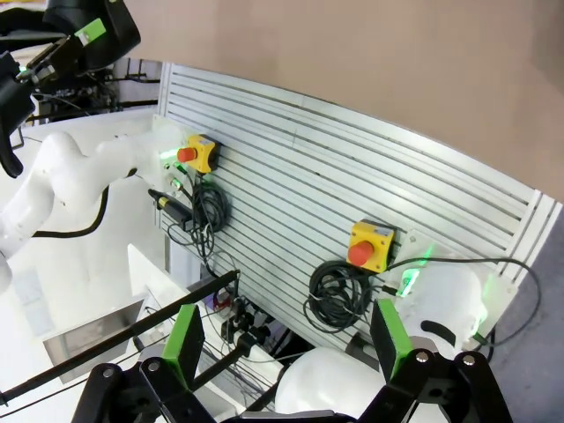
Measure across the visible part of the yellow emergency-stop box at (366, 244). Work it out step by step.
Actual size ≈ 7.6 cm
Endpoints: (349, 240), (389, 250)
Apparent size = √((389 − 349)² + (250 − 240)²) = 41 px
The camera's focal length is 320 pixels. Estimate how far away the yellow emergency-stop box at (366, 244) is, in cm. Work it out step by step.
Distance = focal length × actual size ÷ apparent size = 320 × 7.6 ÷ 41 = 59.3 cm
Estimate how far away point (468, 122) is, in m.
0.343
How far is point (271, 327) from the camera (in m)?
0.909
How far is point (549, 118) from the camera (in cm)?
27.5
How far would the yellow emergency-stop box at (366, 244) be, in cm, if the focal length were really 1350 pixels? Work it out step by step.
Distance = focal length × actual size ÷ apparent size = 1350 × 7.6 ÷ 41 = 250.2 cm
